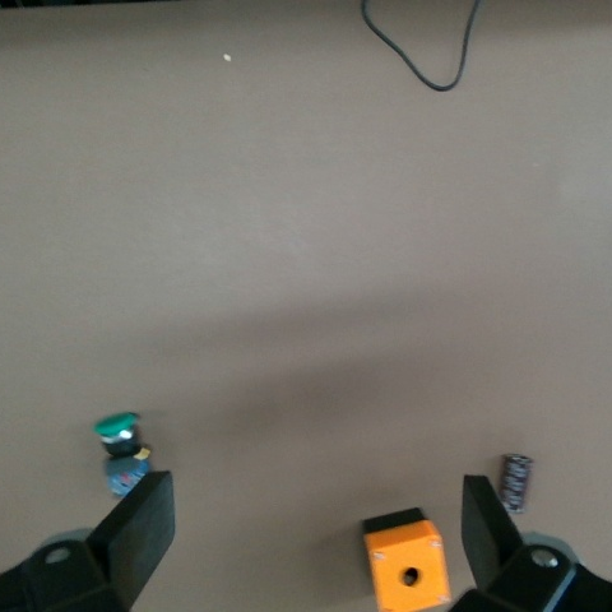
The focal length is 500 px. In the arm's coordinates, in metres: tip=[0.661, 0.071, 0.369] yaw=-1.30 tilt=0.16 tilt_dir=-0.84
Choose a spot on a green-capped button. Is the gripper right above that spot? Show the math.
Green-capped button: at (124, 446)
Going straight down, the gripper lands at: (292, 349)
Offset right in the picture ≈ -0.169 m
Offset up in the picture ≈ -0.089 m
Picture right, in the arm's axes = (cos(yaw), sin(yaw)) = (cos(-1.30), sin(-1.30)) = (0.267, -0.964)
Picture up, in the arm's axes = (-sin(yaw), cos(yaw)) = (0.964, 0.267)
Move = offset right × picture right + offset up × picture up = -0.169 × (0.267, -0.964) + (-0.089) × (0.964, 0.267) = (-0.131, 0.139) m
Target = tip + move = (0.661, 0.071) + (-0.131, 0.139) = (0.530, 0.210) m
Length of the move = √((-0.131)² + 0.139²) = 0.191 m
Lined up (within 0.02 m)? 0.191 ≥ 0.02, so no
